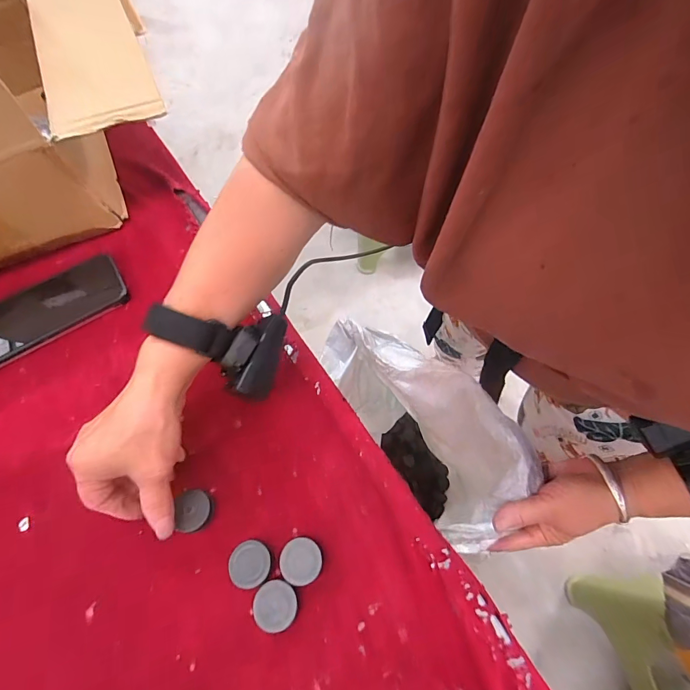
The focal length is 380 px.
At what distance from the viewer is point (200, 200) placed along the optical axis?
1.649ft

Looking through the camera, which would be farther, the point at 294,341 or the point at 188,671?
the point at 294,341

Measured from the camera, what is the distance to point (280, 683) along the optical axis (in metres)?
0.28

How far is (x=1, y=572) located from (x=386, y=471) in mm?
333

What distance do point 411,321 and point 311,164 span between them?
3.386ft

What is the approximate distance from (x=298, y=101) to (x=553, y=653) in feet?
3.88

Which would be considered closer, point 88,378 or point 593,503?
point 593,503

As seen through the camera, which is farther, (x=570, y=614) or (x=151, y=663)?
(x=570, y=614)

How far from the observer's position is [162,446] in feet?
0.88

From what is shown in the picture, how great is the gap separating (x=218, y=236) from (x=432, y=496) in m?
0.83

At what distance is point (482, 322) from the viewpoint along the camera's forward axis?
29.7cm

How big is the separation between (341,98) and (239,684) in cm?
38.9

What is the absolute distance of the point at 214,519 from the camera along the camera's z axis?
1.064 ft

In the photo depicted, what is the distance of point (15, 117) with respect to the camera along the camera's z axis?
364 millimetres

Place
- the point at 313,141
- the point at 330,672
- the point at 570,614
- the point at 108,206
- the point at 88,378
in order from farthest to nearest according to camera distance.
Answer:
1. the point at 570,614
2. the point at 108,206
3. the point at 88,378
4. the point at 330,672
5. the point at 313,141

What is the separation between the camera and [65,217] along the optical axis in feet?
1.46

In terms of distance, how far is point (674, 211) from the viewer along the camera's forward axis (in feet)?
0.56

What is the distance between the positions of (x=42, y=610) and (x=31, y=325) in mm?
361

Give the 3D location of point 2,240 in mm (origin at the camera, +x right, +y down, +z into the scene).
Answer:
(-385, -117, 428)

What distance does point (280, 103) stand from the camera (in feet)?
0.79

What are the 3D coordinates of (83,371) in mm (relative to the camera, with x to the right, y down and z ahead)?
(-273, 28, 398)

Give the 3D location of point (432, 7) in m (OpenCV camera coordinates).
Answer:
(0.035, -0.133, 0.150)

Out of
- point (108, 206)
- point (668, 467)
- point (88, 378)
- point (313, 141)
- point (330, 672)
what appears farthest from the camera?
point (108, 206)
